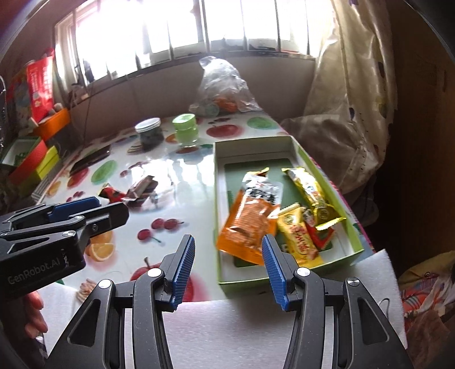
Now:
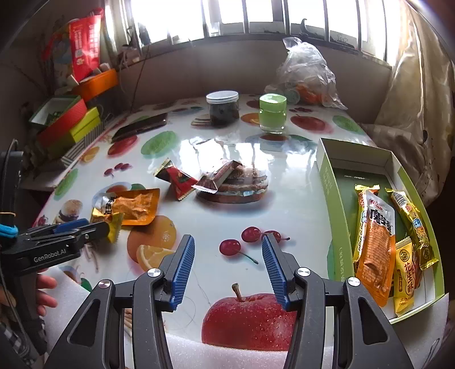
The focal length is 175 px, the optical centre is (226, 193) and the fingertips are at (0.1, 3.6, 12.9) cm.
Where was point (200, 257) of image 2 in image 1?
[125, 244]
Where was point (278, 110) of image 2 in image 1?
[188, 127]
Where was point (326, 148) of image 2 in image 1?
[217, 149]
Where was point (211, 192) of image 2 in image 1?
[132, 200]
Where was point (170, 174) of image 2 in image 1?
[107, 192]
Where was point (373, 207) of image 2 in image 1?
[250, 185]
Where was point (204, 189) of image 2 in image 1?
[128, 199]
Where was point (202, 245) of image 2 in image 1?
[127, 236]
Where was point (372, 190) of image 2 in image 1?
[260, 172]
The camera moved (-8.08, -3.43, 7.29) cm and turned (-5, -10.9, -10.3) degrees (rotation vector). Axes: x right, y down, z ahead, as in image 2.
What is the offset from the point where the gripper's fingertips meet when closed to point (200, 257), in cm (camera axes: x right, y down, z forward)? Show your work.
Match in image 1: (125, 244)
Lens distortion: large, but it has little effect on this depth
With the camera's turn undone = (125, 244) rotated by (5, 10.9, 10.3) degrees = (161, 210)
Shift in y = 210 − 257 = -47 px
Pixels from centre = 210 − 193 = 17 px
Depth = (focal length × move down − pixels from centre × move ahead) ÷ shift = (175 × (-3.43) − 17 × 7.29) ÷ (-47) = (-600.25 − 123.93) ÷ (-47) = -724.18 ÷ (-47) = 15.4 cm
Right of the camera ≈ -2.4 cm
Down from the camera ≈ 6.0 cm
Offset = (right, down, depth) − fingertips = (-2.4, 6.0, 15.4) − (0.1, 3.6, 12.9) = (-2.5, 2.4, 2.5) cm
Between the fingers? no
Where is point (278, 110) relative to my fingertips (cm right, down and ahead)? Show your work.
Match in image 1: (188, 127)
Lens distortion: too large to triangulate
Depth by eye ≈ 28.4 cm
Right of the camera ≈ 9.4 cm
Down from the camera ≈ -15.0 cm
Offset = (right, down, depth) − fingertips = (9.4, -15.0, 28.4) − (0.1, 3.6, 12.9) = (9.3, -18.6, 15.5) cm
Between the fingers? no
